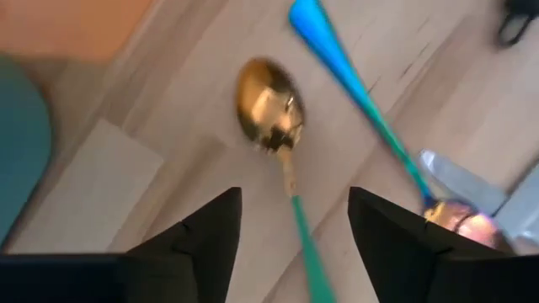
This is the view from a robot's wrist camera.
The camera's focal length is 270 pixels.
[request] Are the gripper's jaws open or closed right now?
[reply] The gripper is open.
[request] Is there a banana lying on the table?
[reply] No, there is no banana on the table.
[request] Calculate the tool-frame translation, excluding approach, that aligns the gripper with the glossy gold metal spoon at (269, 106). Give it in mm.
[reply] 12 millimeters left, then 30 millimeters up
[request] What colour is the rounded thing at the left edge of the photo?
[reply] It is teal.
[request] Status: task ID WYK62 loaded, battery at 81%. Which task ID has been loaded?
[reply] The loaded task ID is WYK62.
